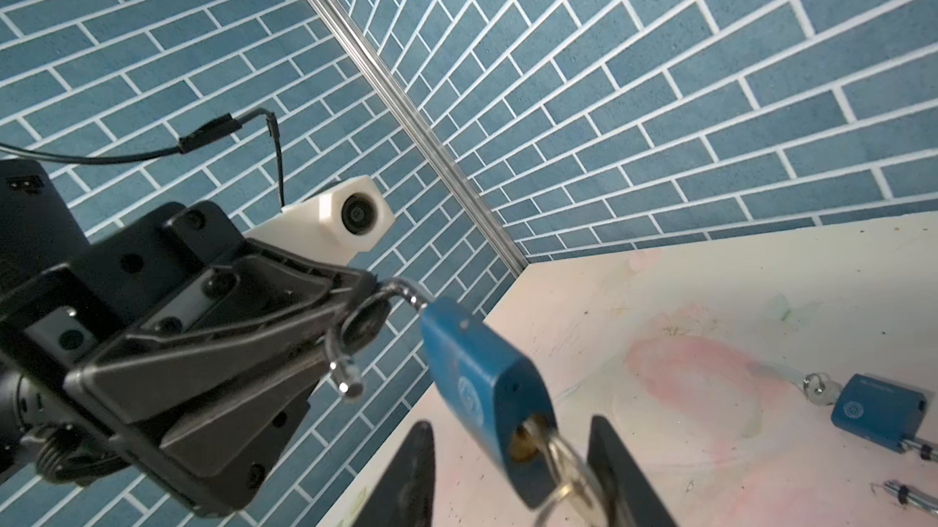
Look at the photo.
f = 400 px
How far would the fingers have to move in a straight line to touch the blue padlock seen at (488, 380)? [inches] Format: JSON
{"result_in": 0.8}
